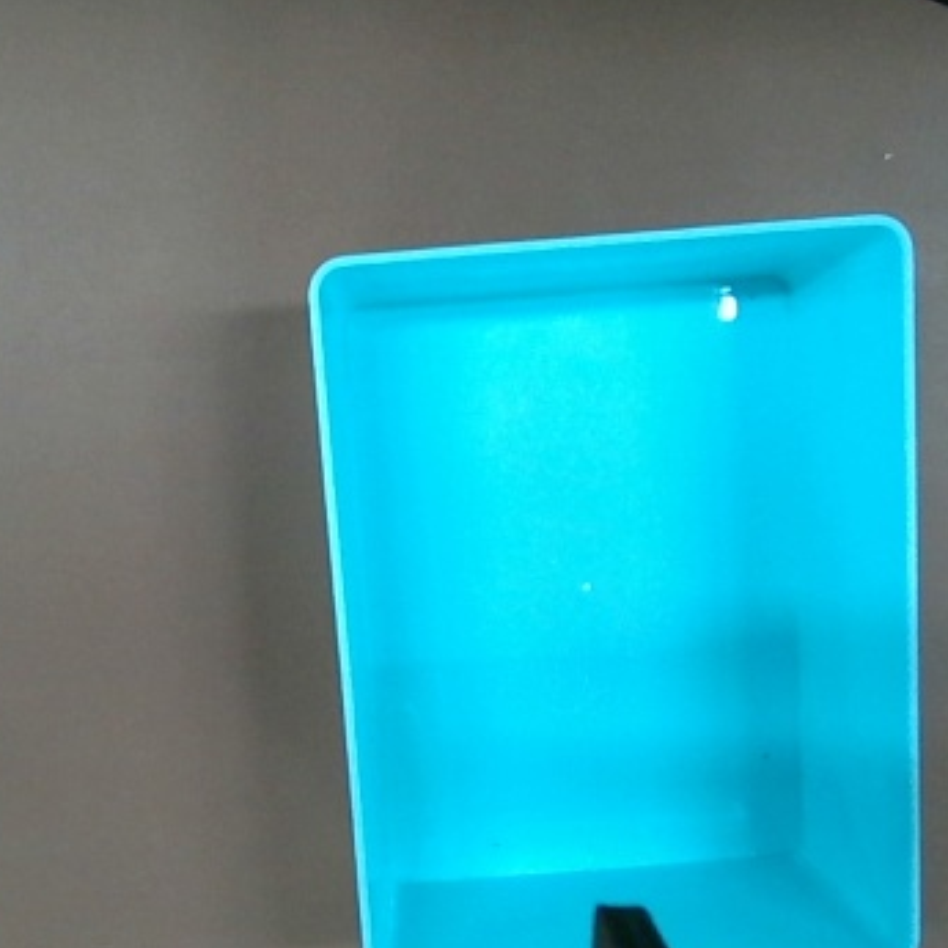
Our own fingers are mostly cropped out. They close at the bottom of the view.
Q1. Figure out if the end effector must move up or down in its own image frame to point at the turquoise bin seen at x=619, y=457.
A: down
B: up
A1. B

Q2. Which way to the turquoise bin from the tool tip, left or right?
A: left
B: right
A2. B

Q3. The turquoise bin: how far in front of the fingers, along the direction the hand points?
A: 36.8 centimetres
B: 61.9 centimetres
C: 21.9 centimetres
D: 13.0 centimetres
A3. A

